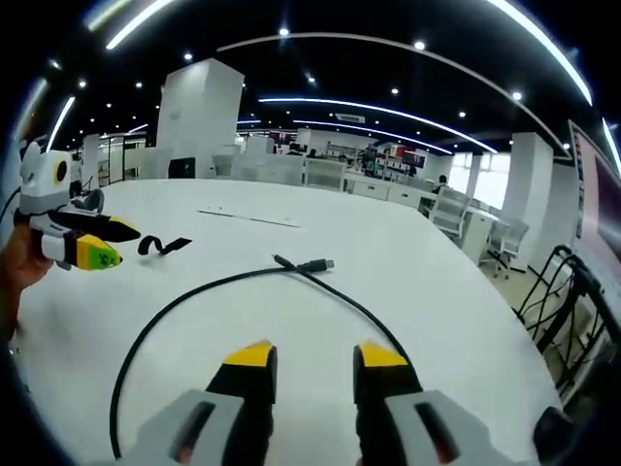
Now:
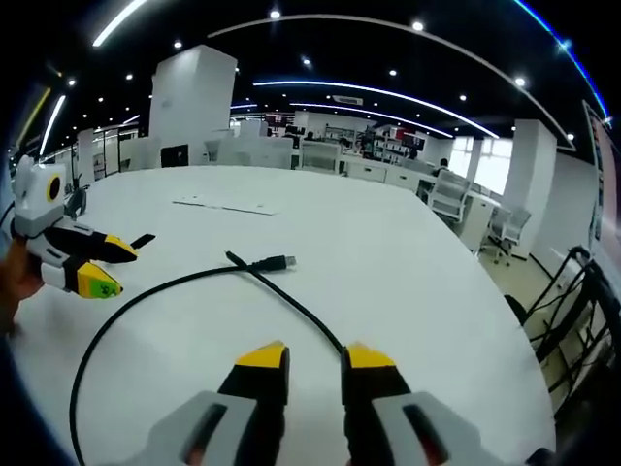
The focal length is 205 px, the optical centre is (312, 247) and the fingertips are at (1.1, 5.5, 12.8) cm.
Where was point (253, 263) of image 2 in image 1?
[299, 265]
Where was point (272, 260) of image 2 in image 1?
[314, 263]
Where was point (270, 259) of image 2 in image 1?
[313, 262]
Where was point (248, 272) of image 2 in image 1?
[296, 273]
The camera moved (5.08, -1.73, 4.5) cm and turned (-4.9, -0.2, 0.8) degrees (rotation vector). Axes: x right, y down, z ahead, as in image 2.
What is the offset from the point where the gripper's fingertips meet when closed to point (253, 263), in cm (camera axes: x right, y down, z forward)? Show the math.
Same point in image 1: (299, 265)
Lens distortion: small
With the camera's turn undone = (299, 265) rotated by (4.9, 0.2, -0.8) degrees = (300, 248)
Parallax in x = 300 - 253 = 47 px
Pixels from centre = 300 - 312 = -12 px
Depth = (focal length * move right - pixels from centre * move ahead) / parallax = (205 * 5.08 - (-12) * 4.5) / 47 = (1041.4 - (-54)) / 47 = 1095.4 / 47 = 23.3 cm
Right of the camera ~ -6.8 cm
Down from the camera ~ 1.9 cm
From the fingertips = (right, down, depth) - fingertips = (-6.8, 1.9, 23.3) - (1.1, 5.5, 12.8) = (-7.9, -3.6, 10.5) cm
Between the fingers? no
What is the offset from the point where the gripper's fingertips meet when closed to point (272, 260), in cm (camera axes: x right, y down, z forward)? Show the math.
Same point in image 1: (314, 263)
Lens distortion: small
With the camera's turn undone = (314, 263) rotated by (4.9, 0.2, -0.8) degrees = (315, 245)
Parallax in x = 315 - 272 = 43 px
Pixels from centre = 315 - 312 = 3 px
Depth = (focal length * move right - pixels from centre * move ahead) / parallax = (205 * 5.08 - 3 * 4.5) / 43 = (1041.4 - 13.5) / 43 = 1027.9 / 43 = 23.9 cm
Right of the camera = (x - centre x) * depth / focal length = (272 - 312) * 23.9 / 205 = -4.7 cm
Down from the camera = (y - centre y) * depth / focal length = (260 - 247) * 23.9 / 205 = 1.5 cm
From the fingertips = (right, down, depth) - fingertips = (-4.7, 1.5, 23.9) - (1.1, 5.5, 12.8) = (-5.8, -4.0, 11.1) cm
Between the fingers? no
